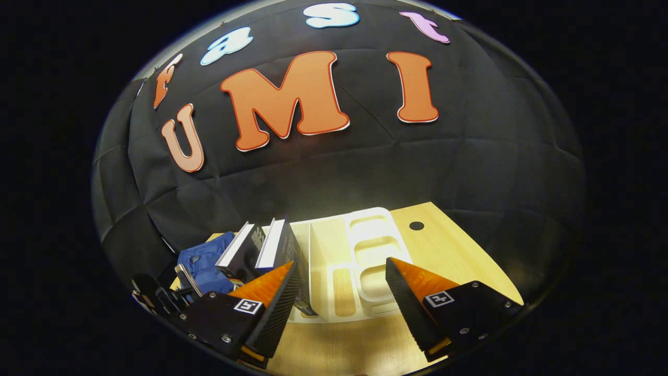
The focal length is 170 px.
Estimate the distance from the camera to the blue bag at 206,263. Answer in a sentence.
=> The range from the camera to the blue bag at 206,263 is 14.7 in.
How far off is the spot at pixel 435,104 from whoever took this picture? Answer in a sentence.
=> Along the camera's viewing axis, the spot at pixel 435,104 is 16.8 in out.
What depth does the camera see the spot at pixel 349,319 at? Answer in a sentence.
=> The range from the camera to the spot at pixel 349,319 is 11.2 in.
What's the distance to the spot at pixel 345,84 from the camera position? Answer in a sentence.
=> The spot at pixel 345,84 lies at roughly 15.5 in from the camera.
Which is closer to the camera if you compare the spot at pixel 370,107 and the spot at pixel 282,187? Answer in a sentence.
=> Weighing the spot at pixel 370,107 against the spot at pixel 282,187 for camera distance, the nearer is the spot at pixel 370,107.
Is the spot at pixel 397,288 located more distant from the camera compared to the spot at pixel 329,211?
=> Nope.
